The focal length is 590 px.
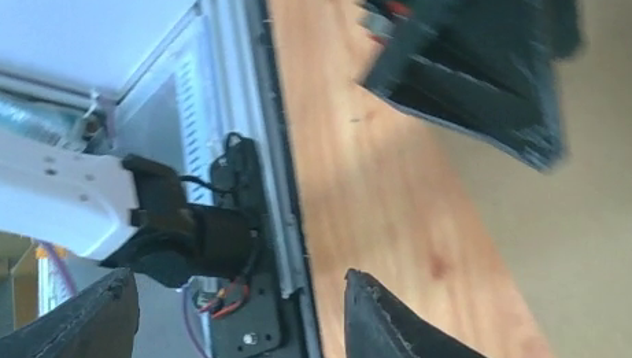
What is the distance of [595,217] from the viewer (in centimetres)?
33.1

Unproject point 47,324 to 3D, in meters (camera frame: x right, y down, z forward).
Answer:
(-0.048, 0.026, 0.099)

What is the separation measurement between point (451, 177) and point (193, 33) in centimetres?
39.9

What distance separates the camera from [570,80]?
355 mm

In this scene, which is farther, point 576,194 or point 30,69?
point 30,69

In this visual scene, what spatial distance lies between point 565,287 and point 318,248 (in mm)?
198

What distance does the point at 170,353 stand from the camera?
60.4cm

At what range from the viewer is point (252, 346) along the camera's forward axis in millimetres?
503

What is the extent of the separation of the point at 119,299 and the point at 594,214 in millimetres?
282

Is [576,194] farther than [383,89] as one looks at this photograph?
Yes

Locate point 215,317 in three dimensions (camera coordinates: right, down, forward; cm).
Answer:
(-9.5, 13.1, 54.4)

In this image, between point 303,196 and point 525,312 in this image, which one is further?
point 303,196

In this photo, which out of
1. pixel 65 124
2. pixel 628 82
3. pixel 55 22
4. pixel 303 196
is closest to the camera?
pixel 628 82

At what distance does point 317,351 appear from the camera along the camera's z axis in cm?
46.4

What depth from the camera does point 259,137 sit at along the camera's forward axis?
0.556 m

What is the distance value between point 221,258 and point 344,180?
0.401ft

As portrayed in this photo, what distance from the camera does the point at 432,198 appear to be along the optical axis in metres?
0.410

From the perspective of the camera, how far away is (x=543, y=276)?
346mm

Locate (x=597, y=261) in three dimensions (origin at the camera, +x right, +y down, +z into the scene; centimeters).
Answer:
(14.9, 4.4, 32.7)

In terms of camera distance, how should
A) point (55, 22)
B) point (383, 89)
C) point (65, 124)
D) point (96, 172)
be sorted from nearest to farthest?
point (383, 89) < point (96, 172) < point (55, 22) < point (65, 124)

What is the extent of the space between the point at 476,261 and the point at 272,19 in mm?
322

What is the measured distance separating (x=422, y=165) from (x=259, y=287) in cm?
18.3

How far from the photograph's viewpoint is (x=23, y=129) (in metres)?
0.784
